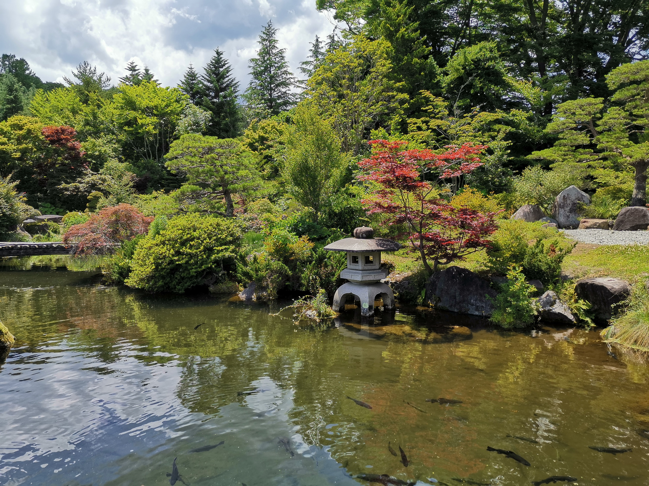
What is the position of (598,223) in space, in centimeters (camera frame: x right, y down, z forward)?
(1020, -71, 1309)

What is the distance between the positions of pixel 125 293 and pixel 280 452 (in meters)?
10.4

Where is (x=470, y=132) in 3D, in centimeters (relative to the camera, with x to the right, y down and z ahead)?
(703, -535, 1692)

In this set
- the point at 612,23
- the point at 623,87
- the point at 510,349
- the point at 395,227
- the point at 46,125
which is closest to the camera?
the point at 510,349

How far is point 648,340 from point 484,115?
13444 mm

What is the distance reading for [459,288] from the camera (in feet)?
29.9

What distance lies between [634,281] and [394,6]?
2068cm

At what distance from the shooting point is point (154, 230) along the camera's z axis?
12.1 m

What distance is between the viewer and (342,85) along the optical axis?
62.9 feet

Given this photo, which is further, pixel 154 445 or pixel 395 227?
pixel 395 227

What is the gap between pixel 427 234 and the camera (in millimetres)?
9258

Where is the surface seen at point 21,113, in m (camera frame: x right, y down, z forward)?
(-32.76, -14.06, 37.94)

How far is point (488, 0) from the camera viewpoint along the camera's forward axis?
2267 cm

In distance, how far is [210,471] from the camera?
3.75m

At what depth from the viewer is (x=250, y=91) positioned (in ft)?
106

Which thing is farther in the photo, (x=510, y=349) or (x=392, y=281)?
(x=392, y=281)

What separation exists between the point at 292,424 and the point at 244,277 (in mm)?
6944

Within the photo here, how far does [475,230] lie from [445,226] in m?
0.80

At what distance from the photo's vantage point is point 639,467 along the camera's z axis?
359 centimetres

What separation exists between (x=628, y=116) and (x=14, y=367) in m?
21.3

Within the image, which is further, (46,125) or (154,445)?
(46,125)

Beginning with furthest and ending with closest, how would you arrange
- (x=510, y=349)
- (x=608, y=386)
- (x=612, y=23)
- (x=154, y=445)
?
(x=612, y=23)
(x=510, y=349)
(x=608, y=386)
(x=154, y=445)

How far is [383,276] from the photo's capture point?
9094 mm
